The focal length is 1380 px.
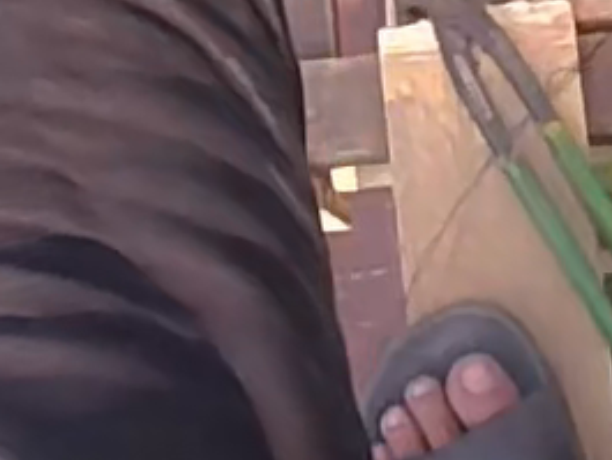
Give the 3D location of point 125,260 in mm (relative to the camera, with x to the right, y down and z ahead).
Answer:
(-36, 6, 274)

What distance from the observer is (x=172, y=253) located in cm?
27.5

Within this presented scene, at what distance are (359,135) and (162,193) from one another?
45.9 centimetres

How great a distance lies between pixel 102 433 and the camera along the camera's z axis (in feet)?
0.837

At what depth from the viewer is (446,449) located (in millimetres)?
676

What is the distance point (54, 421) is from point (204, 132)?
0.069 meters

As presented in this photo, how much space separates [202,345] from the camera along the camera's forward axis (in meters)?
0.274

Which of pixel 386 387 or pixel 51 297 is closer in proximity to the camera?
pixel 51 297

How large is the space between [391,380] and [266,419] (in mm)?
428

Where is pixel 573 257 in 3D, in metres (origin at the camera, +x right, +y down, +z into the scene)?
(0.135, 0.014, 0.700)

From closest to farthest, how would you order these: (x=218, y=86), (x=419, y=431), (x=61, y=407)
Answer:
(x=61, y=407) < (x=218, y=86) < (x=419, y=431)

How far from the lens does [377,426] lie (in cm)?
69.0

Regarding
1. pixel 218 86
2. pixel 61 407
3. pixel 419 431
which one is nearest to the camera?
pixel 61 407

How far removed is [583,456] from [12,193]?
18.89 inches

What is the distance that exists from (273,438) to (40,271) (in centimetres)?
5.7

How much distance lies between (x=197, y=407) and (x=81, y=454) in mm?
25

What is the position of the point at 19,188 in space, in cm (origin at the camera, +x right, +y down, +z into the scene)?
(-5.7, -0.8, 27.2)

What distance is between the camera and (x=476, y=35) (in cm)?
70.2

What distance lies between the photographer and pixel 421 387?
2.251 ft

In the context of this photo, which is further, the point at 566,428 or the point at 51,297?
the point at 566,428

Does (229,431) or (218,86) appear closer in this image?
(229,431)

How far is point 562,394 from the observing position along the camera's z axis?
27.30 inches

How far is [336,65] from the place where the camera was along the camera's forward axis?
2.368 feet
